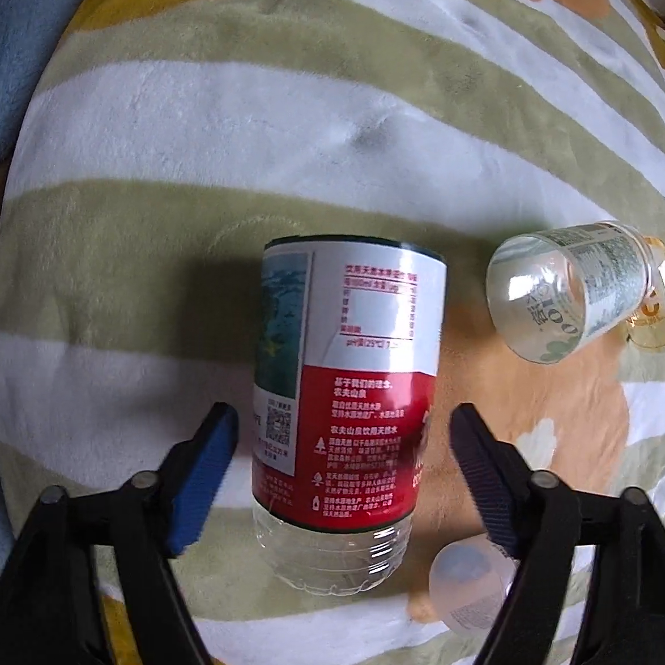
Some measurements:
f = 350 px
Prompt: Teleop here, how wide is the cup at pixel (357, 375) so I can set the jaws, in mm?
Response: 56 millimetres.

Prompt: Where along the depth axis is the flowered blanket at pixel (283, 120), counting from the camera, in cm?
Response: 13.8 centimetres.

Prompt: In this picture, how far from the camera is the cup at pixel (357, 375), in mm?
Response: 95 millimetres.

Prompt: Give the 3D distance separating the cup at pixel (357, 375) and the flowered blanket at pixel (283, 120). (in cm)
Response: 11.7 centimetres.

